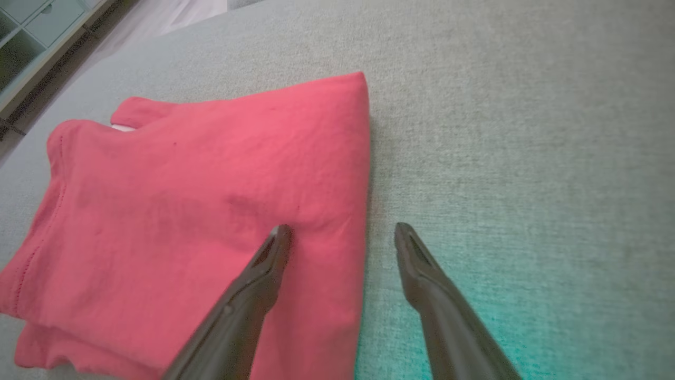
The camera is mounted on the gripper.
does the surface at (474, 44) sit closer to the lens than the surface at (590, 260) does
(yes/no)
No
does the surface at (85, 149) sit closer to the lens than the surface at (611, 289) does
(yes/no)
No
does the surface at (320, 292) sit closer to the lens than the surface at (399, 198) does
(yes/no)
Yes
What's the camera depth reading for the surface at (293, 103)? I need it in inches. A rough figure will do.
5
How far is the surface at (320, 292) located from the surface at (611, 289)? I need it in inches. A rough figure will do.
4
